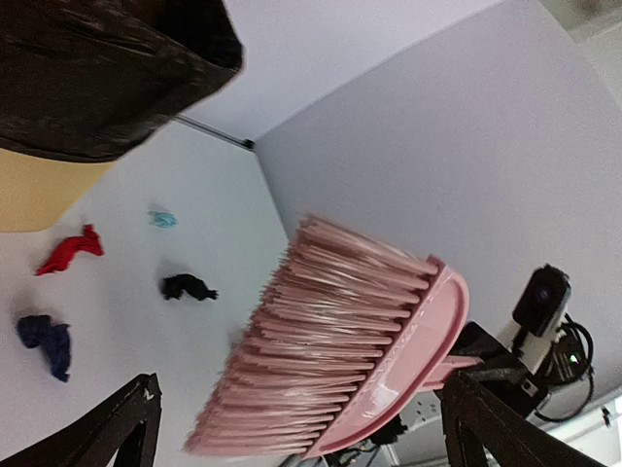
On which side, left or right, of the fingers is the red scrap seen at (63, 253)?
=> left
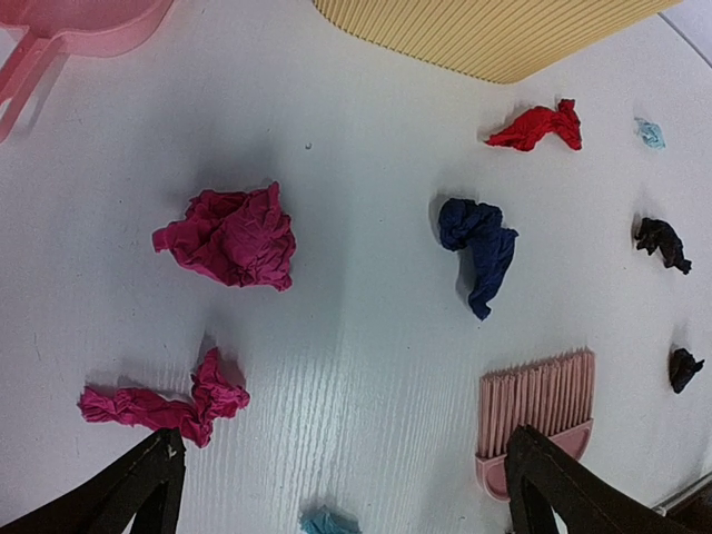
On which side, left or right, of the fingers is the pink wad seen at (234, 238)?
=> left
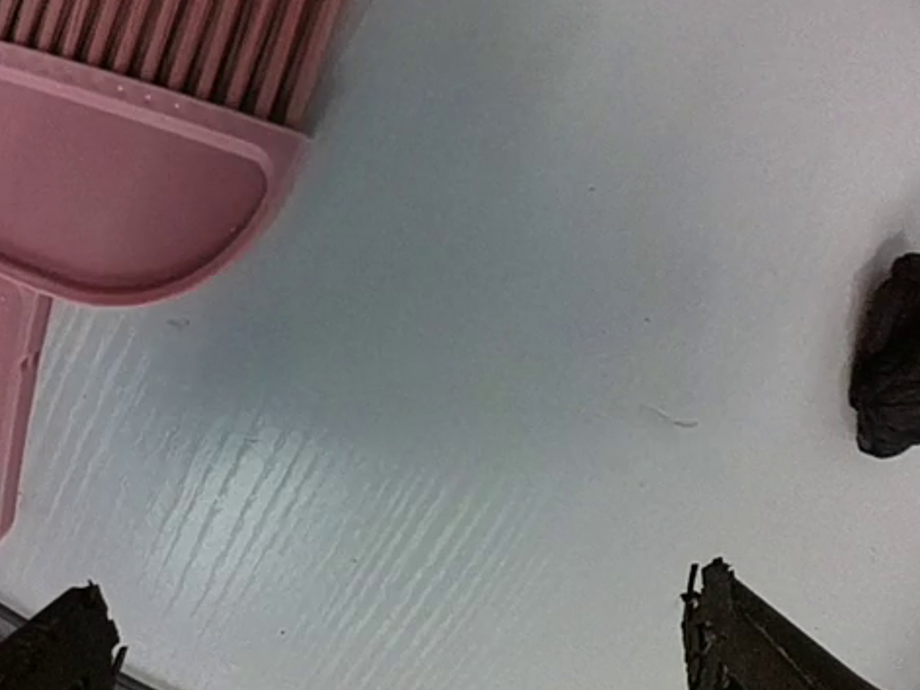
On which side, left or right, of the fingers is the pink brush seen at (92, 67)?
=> left
